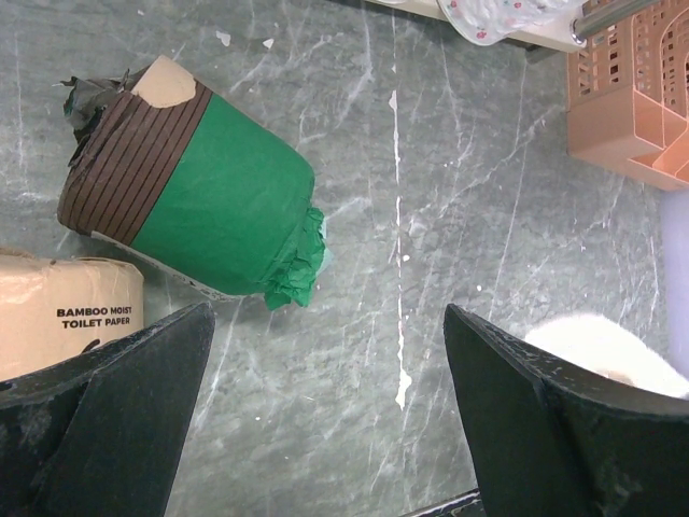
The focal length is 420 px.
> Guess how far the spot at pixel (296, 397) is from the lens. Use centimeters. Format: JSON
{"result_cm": 36.2}
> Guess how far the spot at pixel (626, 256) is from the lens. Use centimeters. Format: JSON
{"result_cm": 67.0}
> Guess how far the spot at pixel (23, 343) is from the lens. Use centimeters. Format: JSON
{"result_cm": 18.3}
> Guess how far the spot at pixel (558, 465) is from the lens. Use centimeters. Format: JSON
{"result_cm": 7.9}
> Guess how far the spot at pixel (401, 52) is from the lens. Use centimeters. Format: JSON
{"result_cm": 45.0}
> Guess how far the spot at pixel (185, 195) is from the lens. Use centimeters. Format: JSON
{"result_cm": 22.8}
